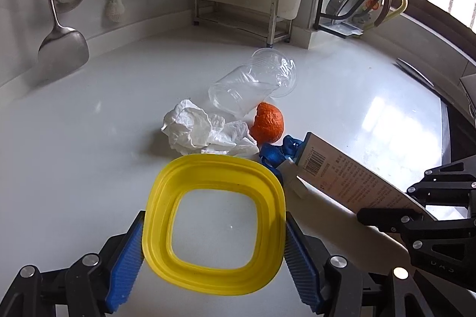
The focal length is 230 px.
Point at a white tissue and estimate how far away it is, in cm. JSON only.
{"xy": [192, 131], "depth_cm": 20.3}
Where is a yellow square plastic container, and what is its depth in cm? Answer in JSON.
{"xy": [213, 171], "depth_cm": 13.1}
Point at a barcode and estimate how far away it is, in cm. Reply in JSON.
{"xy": [316, 160], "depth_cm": 17.4}
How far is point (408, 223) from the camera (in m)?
0.119
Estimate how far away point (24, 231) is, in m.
0.156
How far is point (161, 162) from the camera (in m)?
0.217
